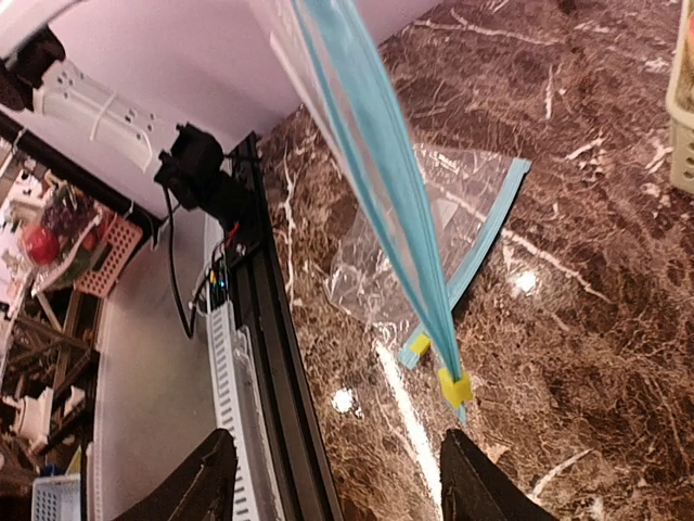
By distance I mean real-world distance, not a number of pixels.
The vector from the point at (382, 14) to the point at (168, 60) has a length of 36.7 centimeters.
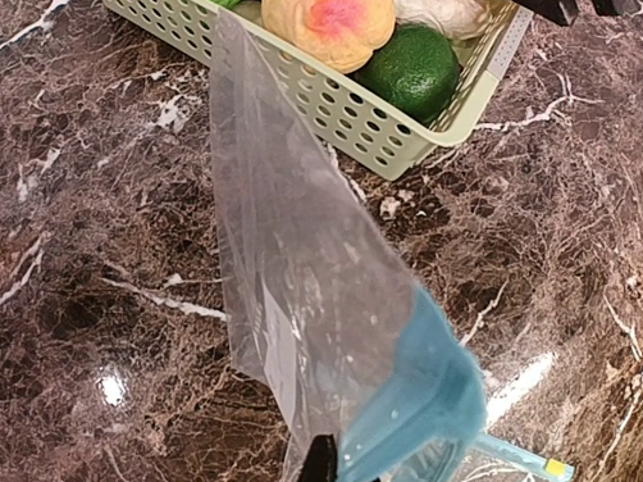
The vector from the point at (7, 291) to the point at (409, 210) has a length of 27.4 centimeters.
